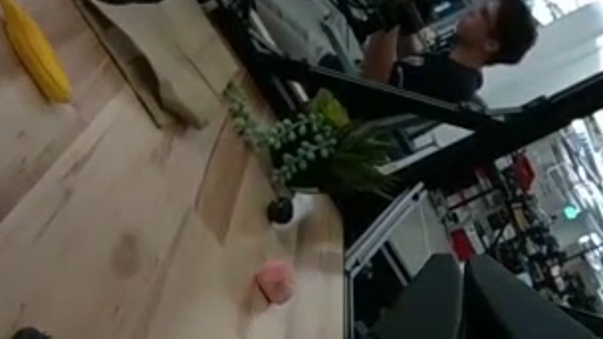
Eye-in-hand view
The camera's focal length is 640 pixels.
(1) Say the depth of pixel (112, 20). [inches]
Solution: 19.5
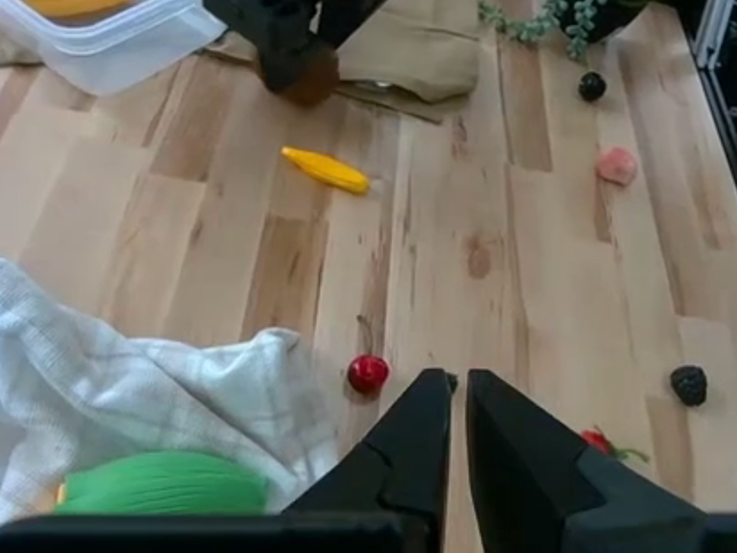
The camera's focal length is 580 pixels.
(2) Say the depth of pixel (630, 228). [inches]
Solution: 18.0
